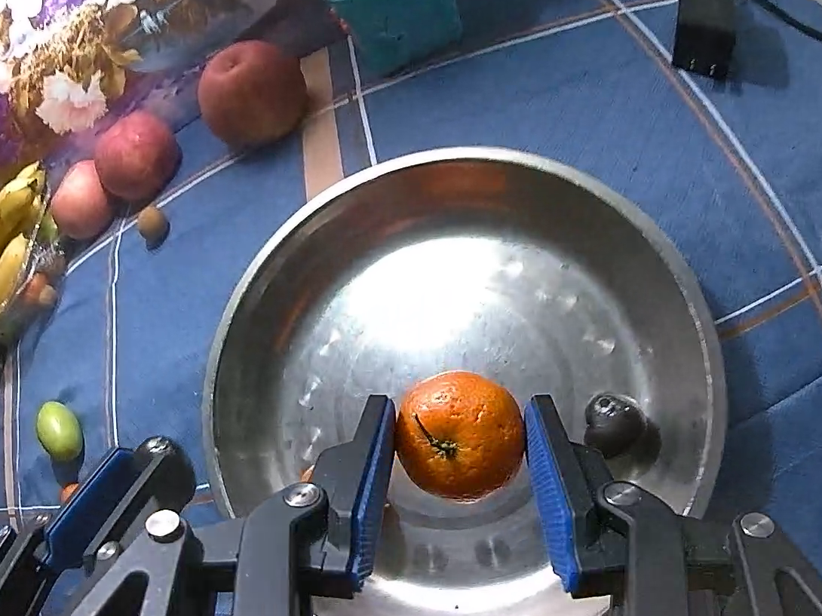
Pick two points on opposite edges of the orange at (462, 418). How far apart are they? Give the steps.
Real span ≈ 3.4 cm
Edges: (454, 499), (467, 371)
Span in pixels = √((467 − 454)² + (499 − 371)²) = 129 px
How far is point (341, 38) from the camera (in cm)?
33.3
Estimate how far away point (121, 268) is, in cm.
30.0
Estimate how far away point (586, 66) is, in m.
0.257
